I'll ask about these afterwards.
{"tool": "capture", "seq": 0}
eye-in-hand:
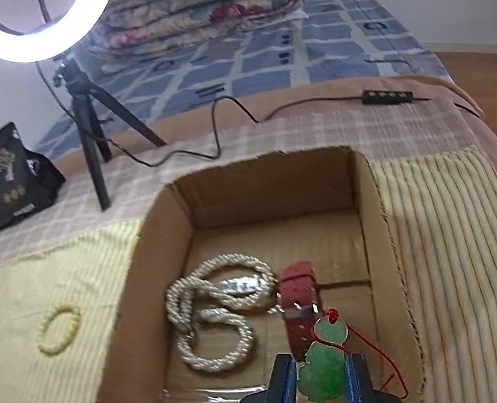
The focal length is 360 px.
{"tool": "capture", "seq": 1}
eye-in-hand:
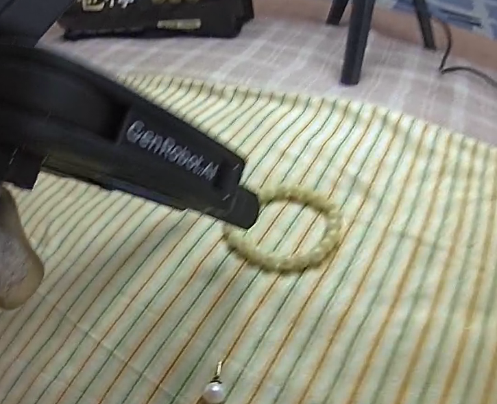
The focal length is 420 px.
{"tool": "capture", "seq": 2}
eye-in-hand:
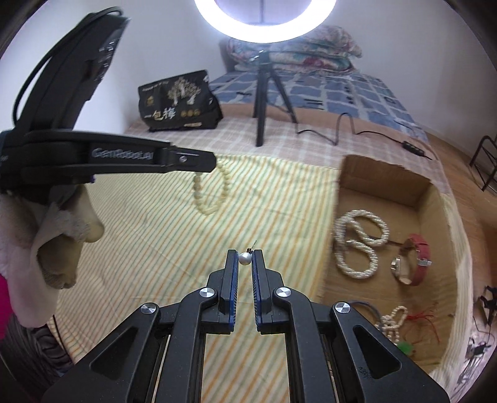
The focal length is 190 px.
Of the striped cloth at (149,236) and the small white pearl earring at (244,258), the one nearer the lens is the small white pearl earring.
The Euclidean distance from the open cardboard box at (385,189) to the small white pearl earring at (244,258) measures 251 mm.
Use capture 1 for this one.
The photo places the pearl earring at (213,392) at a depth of 155 mm.
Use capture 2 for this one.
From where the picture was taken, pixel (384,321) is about 139 mm away.
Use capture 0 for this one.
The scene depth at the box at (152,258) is 271 mm.
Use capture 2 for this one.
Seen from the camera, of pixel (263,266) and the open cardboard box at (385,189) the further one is the open cardboard box at (385,189).
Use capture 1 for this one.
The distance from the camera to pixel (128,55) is 402 mm.
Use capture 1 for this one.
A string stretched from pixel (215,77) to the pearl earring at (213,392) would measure 262 mm.
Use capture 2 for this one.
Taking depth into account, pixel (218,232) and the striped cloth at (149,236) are 110 mm apart.
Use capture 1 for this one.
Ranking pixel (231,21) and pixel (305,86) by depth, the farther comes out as pixel (231,21).
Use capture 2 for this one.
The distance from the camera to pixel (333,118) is 427 mm.
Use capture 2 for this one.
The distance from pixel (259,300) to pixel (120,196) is 361 mm.
